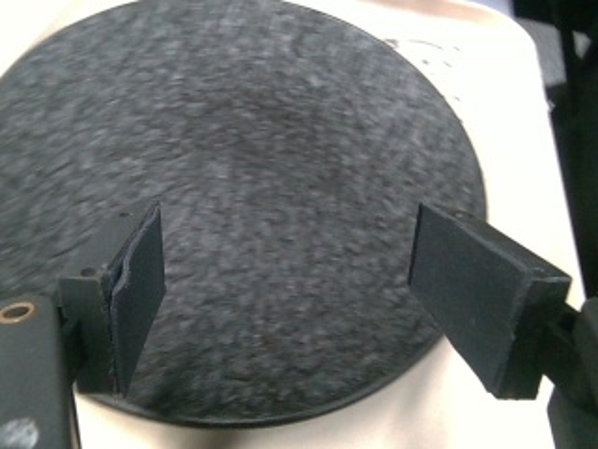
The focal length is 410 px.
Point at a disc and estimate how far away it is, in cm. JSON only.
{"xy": [225, 169], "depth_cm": 17.4}
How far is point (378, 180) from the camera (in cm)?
17.5
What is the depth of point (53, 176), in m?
0.161
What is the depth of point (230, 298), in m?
0.145
